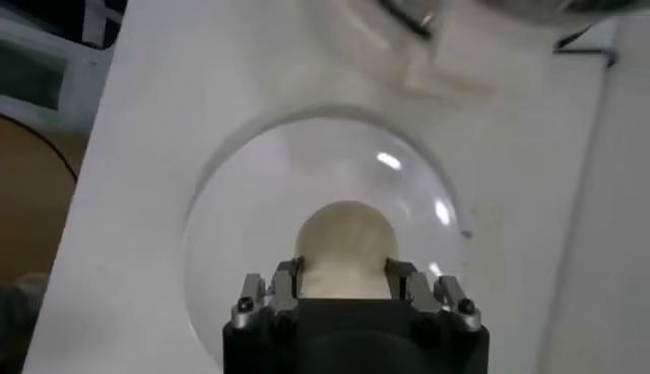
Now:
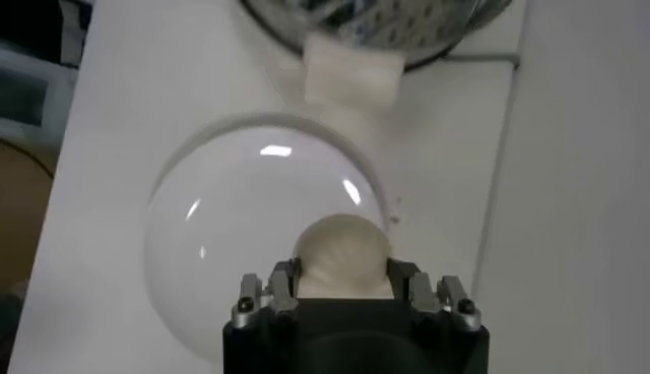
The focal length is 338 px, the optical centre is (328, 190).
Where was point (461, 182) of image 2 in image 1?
[541, 192]
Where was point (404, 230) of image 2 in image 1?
[477, 247]
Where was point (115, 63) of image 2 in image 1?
[160, 34]
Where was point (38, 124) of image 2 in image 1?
[55, 107]
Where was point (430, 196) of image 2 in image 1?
[505, 206]
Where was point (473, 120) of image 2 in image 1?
[559, 122]
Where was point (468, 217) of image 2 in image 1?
[546, 233]
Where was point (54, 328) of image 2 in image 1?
[75, 343]
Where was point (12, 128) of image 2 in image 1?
[27, 110]
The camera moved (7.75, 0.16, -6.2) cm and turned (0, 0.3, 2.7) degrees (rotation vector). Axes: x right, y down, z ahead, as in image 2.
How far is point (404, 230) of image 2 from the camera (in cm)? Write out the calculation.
In image 1: (477, 247)
Lens distortion: small
Without the rotation = (477, 247) rotated by (0, -0.3, -2.7) degrees = (477, 240)
Shift in x = 477 - 404 = 73 px
Pixels from centre = 477 - 328 = 149 px
Depth = (focal length * move right - pixels from centre * move ahead) / shift = (338 * 7.75 - 149 * (-6.2)) / 73 = (2619.5 - (-923.8)) / 73 = 3543.3 / 73 = 48.5 cm
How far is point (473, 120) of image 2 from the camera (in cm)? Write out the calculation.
In image 1: (559, 122)
Lens distortion: small
Without the rotation = (559, 122) rotated by (0, -0.3, -2.7) degrees = (553, 112)
Shift in x = 553 - 473 = 80 px
Pixels from centre = 553 - 328 = 225 px
Depth = (focal length * move right - pixels from centre * move ahead) / shift = (338 * 7.75 - 225 * (-6.2)) / 80 = (2619.5 - (-1395)) / 80 = 4014.5 / 80 = 50.2 cm
